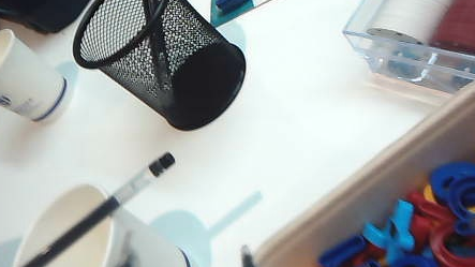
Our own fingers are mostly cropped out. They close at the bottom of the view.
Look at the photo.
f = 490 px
Operator: sideways offset the pen container at x=142, y=34 vs gripper
Answer in metres.
Robot: 0.052 left
Operator: What forward advance puts the fingertips level with the pen container at x=142, y=34? Answer in metres.
Robot: 0.209
Operator: Forward distance along the gripper's axis, fingertips to the cup at x=5, y=73? Answer in metres.
Robot: 0.322
